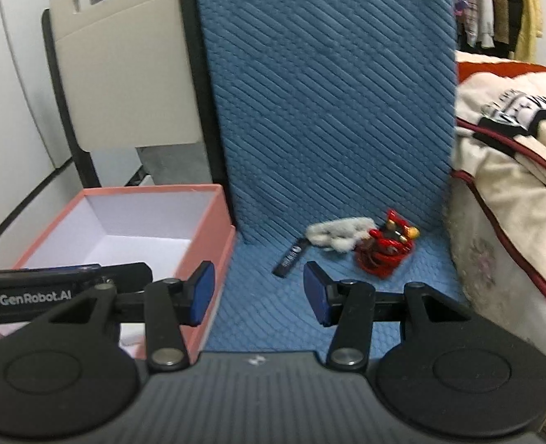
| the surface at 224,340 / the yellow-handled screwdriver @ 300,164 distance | Yellow-handled screwdriver not found |
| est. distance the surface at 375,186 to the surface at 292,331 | 24.5 cm |
